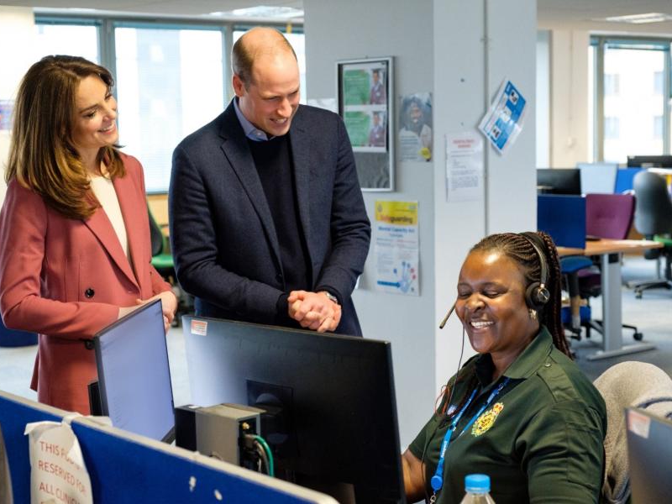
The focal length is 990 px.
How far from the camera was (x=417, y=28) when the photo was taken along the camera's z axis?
4.04 metres

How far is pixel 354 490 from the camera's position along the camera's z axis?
1.54 m

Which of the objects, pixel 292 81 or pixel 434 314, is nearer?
pixel 292 81

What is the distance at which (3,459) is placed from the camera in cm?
146

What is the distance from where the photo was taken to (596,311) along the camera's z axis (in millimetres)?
7984

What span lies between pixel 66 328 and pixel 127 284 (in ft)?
0.70

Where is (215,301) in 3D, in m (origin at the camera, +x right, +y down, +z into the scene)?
(-0.28, 0.12, 2.33)

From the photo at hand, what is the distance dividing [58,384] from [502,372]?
972 mm

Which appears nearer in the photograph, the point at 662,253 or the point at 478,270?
the point at 478,270

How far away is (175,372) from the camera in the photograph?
612 cm

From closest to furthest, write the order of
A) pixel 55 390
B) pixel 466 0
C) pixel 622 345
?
pixel 55 390 < pixel 466 0 < pixel 622 345

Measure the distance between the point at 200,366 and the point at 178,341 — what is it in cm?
558

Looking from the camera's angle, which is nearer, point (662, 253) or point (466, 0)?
point (466, 0)

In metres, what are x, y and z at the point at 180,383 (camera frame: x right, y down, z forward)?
(-0.92, 0.78, 5.87)

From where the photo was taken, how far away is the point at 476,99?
4223 millimetres

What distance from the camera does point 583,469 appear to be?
1596mm

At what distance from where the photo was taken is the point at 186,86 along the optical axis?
365 inches

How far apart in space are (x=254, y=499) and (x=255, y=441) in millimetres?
392

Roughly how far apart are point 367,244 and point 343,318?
22 cm

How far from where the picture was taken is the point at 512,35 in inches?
170

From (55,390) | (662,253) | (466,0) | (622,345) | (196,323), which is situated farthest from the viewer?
(662,253)

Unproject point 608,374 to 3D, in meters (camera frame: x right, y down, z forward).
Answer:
(0.55, 0.25, 2.01)

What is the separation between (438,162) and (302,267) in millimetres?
1805
